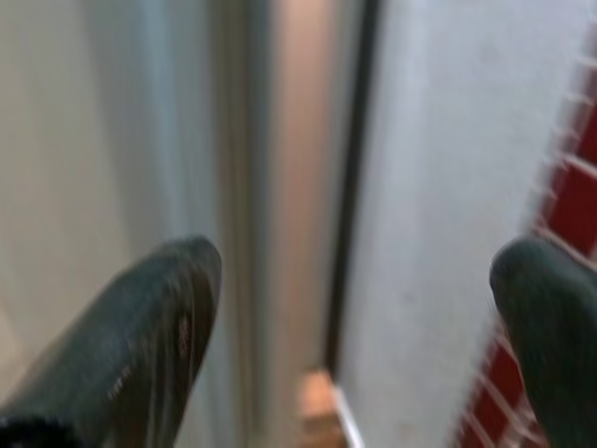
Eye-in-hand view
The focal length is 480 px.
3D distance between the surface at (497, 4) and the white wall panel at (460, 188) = 6.4 inches.
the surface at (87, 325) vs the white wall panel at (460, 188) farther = The white wall panel at (460, 188).
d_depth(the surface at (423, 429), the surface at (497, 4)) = 8.4 inches.
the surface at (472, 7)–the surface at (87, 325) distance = 16.8 inches.
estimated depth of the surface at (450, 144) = 17.9 inches.
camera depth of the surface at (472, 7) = 15.7 inches.
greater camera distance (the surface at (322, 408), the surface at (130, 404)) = The surface at (322, 408).
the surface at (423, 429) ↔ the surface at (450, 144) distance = 14.1 inches.
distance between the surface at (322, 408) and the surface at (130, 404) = 32.5 inches.
